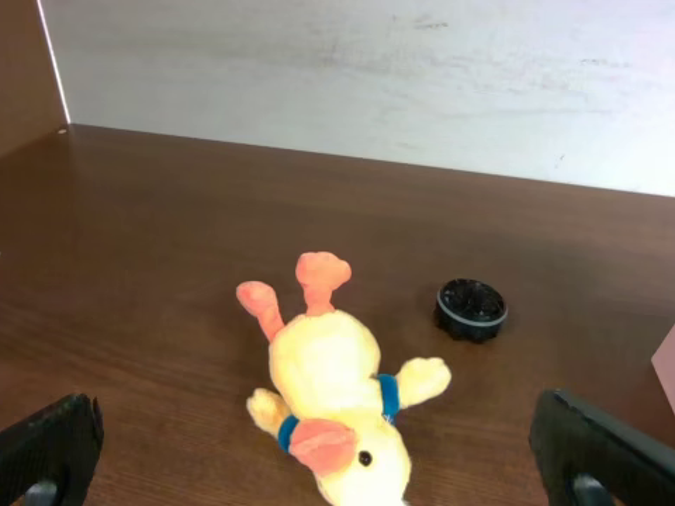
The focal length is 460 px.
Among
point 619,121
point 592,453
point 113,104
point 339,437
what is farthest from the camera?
point 113,104

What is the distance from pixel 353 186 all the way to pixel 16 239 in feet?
1.185

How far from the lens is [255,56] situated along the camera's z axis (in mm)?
586

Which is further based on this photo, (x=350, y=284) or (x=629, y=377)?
(x=350, y=284)

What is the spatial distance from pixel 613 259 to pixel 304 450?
385 millimetres

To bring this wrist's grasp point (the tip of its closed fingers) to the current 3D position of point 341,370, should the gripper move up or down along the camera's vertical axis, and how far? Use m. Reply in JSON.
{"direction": "down", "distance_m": 0.030}

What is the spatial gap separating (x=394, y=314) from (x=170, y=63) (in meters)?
0.477

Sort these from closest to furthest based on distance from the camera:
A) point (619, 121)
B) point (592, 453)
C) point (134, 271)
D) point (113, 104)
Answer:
point (592, 453), point (134, 271), point (619, 121), point (113, 104)

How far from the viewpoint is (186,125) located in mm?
656

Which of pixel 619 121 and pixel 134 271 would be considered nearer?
pixel 134 271

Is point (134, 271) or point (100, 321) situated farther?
point (134, 271)

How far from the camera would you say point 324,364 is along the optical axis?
25.0cm

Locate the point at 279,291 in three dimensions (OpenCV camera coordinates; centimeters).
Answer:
(-5.0, 3.3, 38.7)

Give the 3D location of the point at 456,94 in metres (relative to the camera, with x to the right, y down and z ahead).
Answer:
(0.145, -0.193, 0.563)

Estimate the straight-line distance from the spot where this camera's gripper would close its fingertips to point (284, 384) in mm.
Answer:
162

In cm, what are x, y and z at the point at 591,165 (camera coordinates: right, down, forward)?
(31.5, -10.9, 57.6)

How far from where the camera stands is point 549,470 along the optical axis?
9.1 centimetres

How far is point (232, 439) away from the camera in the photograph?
271mm

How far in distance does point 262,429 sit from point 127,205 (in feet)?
1.100

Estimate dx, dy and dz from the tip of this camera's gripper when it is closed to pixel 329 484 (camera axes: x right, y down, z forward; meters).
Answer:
(0.001, 0.078, 0.125)

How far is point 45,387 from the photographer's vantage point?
292 mm

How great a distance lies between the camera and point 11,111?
0.593 m

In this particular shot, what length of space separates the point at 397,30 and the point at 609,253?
33.9cm

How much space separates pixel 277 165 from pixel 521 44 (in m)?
0.319

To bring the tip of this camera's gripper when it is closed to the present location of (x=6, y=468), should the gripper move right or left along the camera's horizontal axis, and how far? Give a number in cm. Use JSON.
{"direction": "left", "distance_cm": 4.5}

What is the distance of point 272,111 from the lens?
62.0 cm

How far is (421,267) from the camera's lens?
0.426 meters
